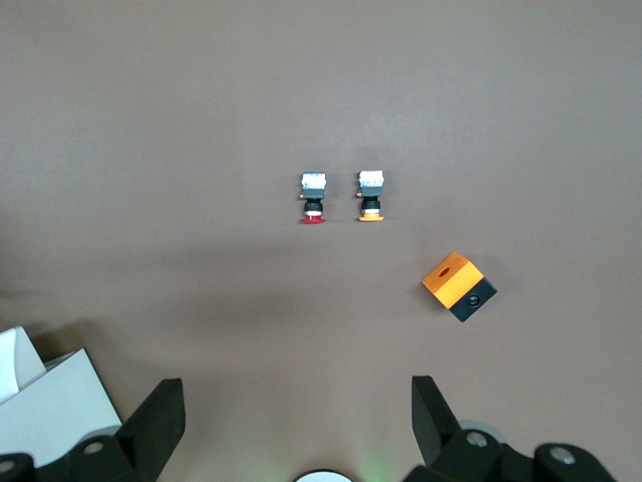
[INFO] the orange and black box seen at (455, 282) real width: 8.8 centimeters
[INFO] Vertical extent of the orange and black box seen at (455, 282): 7.7 centimeters
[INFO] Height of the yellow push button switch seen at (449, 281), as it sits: 7.7 centimeters
